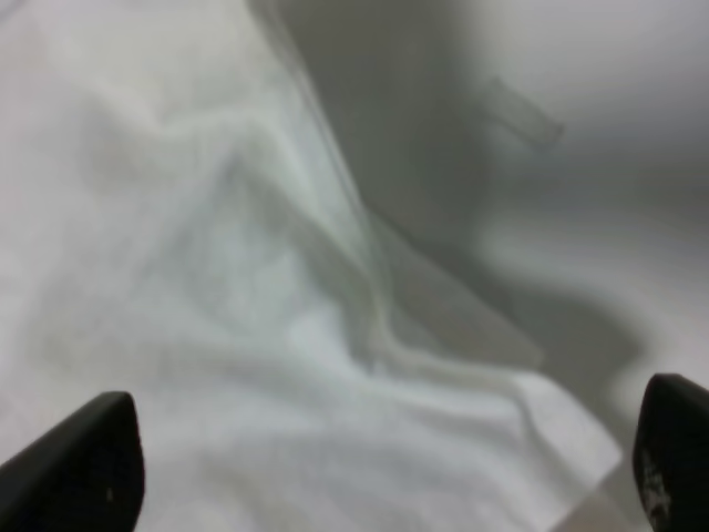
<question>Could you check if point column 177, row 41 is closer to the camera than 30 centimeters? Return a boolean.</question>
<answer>true</answer>
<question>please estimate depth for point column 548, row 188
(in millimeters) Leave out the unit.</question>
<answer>221</answer>
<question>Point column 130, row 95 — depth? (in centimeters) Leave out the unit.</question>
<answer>23.1</answer>
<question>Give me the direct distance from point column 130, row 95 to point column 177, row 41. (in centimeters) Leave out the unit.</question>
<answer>2.5</answer>
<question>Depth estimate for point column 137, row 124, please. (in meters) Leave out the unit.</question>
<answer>0.232</answer>
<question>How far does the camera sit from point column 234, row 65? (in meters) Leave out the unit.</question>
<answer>0.228</answer>
